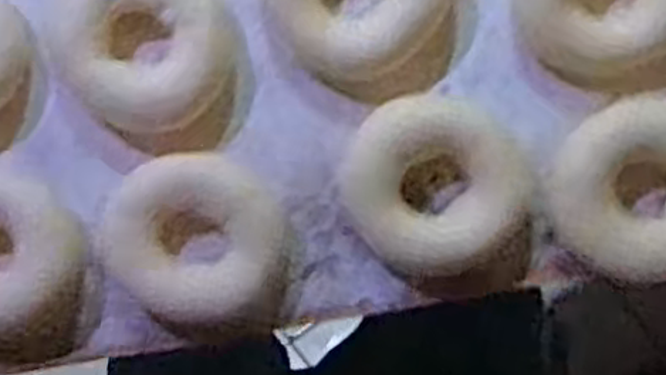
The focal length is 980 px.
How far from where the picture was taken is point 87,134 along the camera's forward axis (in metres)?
0.476

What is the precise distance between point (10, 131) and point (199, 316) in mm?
133

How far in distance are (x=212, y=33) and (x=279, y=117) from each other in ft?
0.179

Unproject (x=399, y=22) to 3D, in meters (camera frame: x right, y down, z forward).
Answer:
(0.030, -0.077, 0.476)

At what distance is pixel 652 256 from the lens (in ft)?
1.606

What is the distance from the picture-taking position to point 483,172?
18.62 inches

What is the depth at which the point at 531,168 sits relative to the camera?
19.15 inches

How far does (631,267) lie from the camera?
1.609 feet

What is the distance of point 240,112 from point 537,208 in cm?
15.1

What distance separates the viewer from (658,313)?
2.331 ft

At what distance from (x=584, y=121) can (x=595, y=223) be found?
4.9 centimetres

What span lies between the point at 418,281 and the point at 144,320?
0.455 feet

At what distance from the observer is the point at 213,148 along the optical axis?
49.0 cm

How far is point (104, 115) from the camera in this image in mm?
472

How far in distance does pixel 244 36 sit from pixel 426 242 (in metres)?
0.134

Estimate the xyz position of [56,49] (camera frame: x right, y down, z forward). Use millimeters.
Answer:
(-135, -68, 469)

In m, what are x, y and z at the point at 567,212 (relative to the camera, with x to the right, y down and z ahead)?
(0.110, 0.013, 0.488)

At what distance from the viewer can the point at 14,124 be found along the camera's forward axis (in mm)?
476
